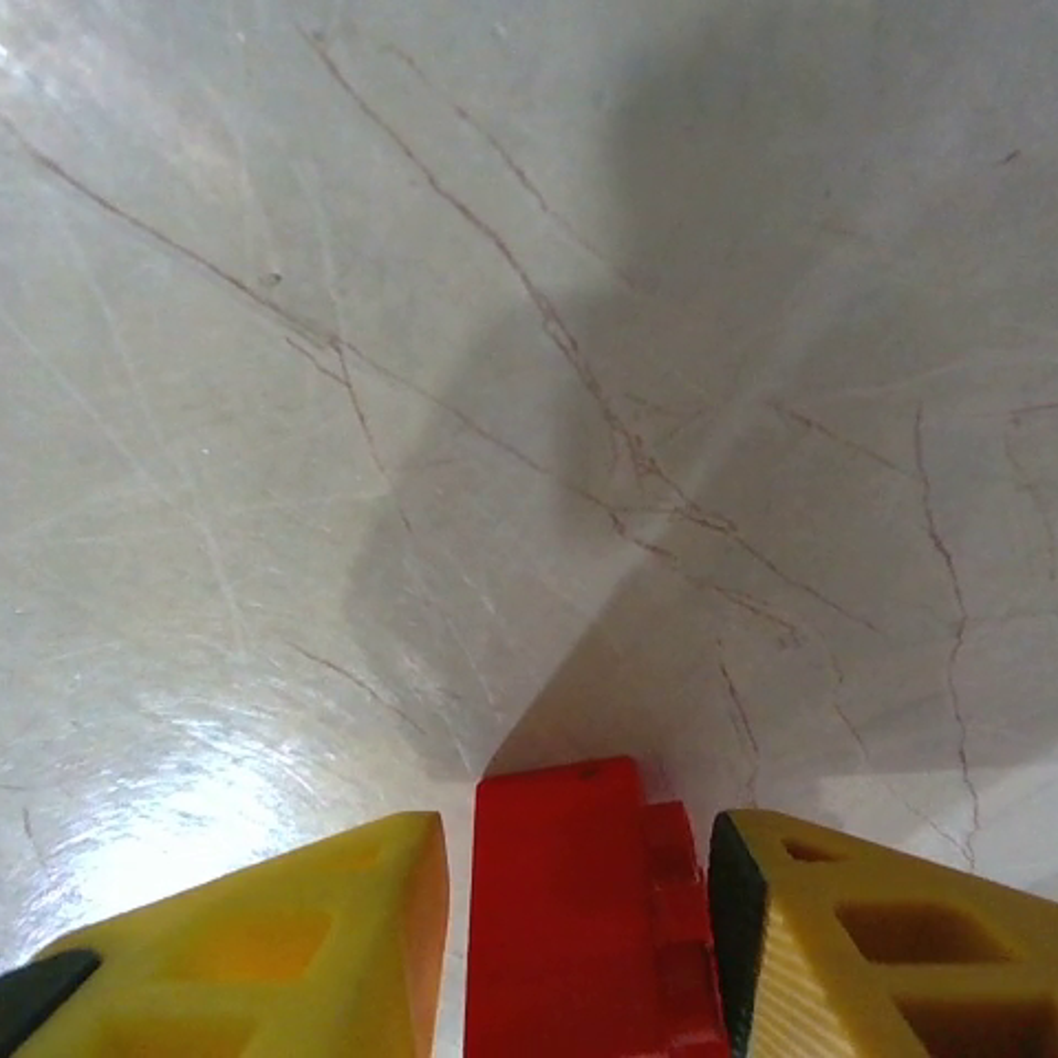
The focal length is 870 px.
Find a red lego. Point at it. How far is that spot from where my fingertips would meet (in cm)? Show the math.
Where the fingertips would meet: at (581, 858), depth: about 9.3 cm
Red lego: at (589, 913), depth: about 8.5 cm
Forward = object depth - fingertip depth = 8.5 - 9.3 = -0.8 cm
Right of the fingertips: about 0.1 cm
Down from the fingertips: about 0.3 cm
Straight-line distance = sqrt(forward^2 + right^2 + down^2) = sqrt((-0.8)^2 + 0.1^2 + 0.3^2) = 0.9 cm
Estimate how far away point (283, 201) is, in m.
0.06
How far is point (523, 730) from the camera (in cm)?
9.7
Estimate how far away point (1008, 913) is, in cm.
6.7
